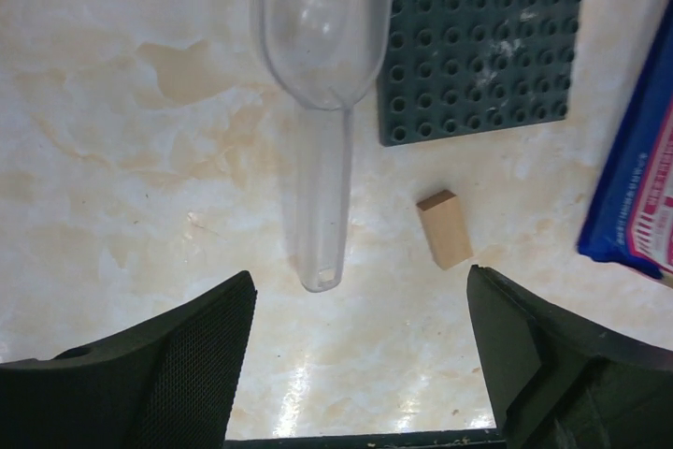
aligned with the translucent plastic scoop within 2 centimeters? Write 1 for yes and 0 for no.
=> 0
Tell me how far the end effector's fingertips are from the small tan block.
=> 12 centimeters
Compute the distance along the gripper's forward axis from the finger tips to the translucent plastic scoop.
=> 12 centimeters
